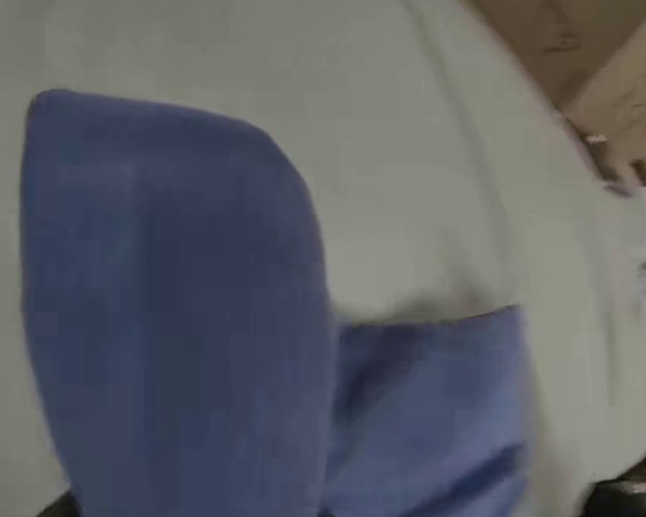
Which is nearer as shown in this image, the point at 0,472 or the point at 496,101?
the point at 0,472

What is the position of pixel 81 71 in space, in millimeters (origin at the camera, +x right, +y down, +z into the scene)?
(-171, -145, 269)

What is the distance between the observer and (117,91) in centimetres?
27.6

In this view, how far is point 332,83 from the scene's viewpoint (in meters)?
0.415

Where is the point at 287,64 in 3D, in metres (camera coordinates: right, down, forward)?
(-0.026, -0.185, 0.393)

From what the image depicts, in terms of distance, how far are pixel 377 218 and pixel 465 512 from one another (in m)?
0.223

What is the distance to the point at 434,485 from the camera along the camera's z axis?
9.61 inches

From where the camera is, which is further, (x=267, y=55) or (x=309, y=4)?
(x=309, y=4)

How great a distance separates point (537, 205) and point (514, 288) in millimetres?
180

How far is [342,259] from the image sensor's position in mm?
307

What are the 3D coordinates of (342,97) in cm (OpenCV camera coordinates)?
(2.5, -15.5, 41.0)

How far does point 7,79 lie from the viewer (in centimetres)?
23.2

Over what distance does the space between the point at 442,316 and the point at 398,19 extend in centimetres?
49.3

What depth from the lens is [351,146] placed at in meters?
0.376

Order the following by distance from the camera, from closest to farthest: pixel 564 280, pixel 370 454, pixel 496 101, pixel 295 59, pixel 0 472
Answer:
pixel 0 472 → pixel 370 454 → pixel 295 59 → pixel 564 280 → pixel 496 101

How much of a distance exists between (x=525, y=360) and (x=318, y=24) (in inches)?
16.40

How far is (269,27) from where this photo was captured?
418 millimetres

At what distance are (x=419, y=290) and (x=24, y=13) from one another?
1.316 feet

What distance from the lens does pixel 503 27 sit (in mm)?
892

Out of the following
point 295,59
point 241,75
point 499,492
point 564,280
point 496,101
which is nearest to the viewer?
point 499,492

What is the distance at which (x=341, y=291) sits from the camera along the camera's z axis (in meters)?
0.293

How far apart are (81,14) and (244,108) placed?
0.173 metres

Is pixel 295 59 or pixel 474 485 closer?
pixel 474 485
